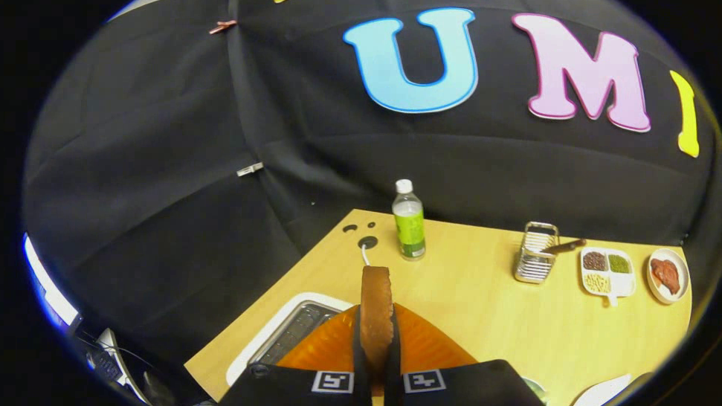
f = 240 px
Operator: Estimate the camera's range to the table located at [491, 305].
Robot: The distance between the lens and the table located at [491, 305] is 38.5 centimeters.
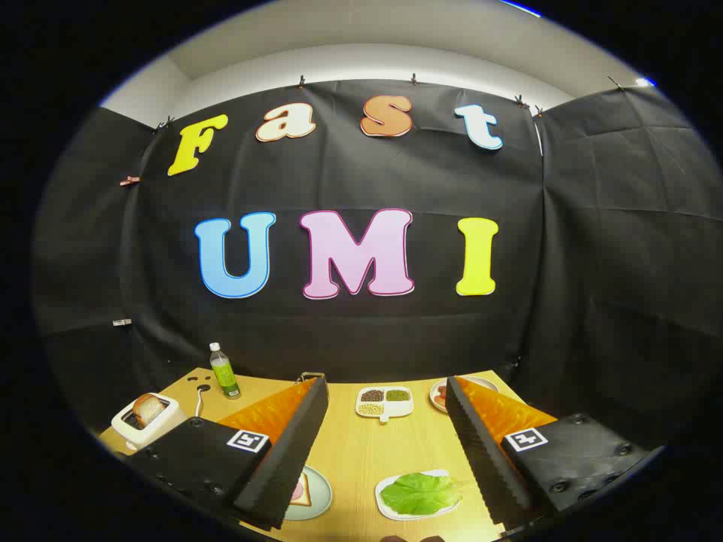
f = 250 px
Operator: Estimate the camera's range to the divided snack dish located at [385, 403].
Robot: The distance between the lens and the divided snack dish located at [385, 403] is 59.6 centimeters.
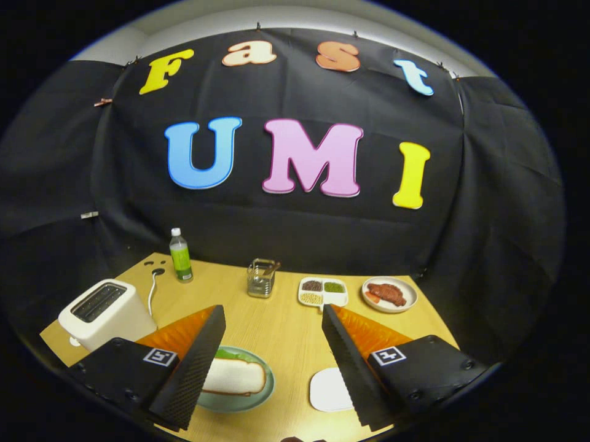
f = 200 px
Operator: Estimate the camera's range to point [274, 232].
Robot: The distance between the lens and point [274, 232] is 77.8 centimeters.
